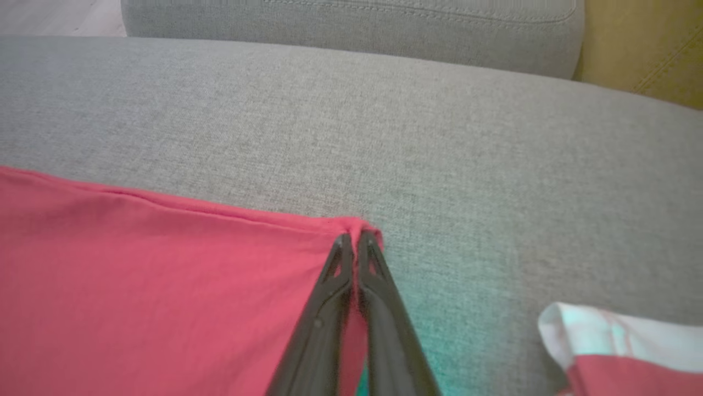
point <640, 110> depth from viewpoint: 0.154 m
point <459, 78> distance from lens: 0.162 m
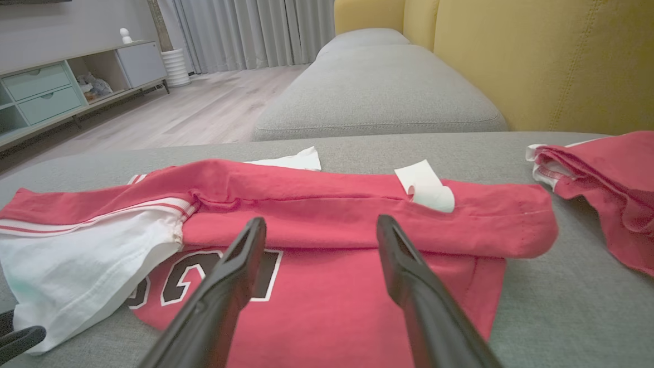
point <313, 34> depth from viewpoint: 3.373 m
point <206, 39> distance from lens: 3.521 m
